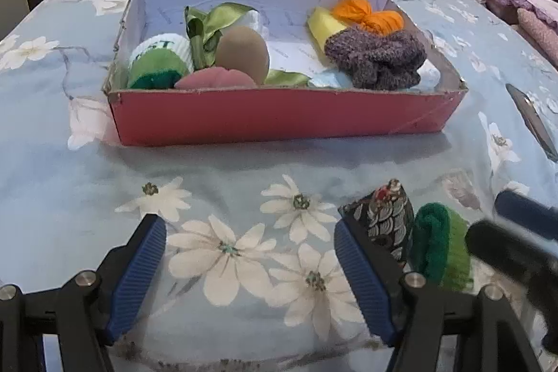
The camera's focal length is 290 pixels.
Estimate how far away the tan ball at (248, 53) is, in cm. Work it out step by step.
Physical size: about 3.8 cm
Edges: (219, 41), (269, 63)
Size in pixels = sqrt((269 - 219)^2 + (63 - 41)^2) = 55 px
Distance = focal length * physical size / size in pixels = 290 * 3.8 / 55 = 20.0 cm
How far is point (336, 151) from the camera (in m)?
0.199
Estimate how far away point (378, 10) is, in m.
0.301
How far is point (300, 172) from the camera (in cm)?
18.2
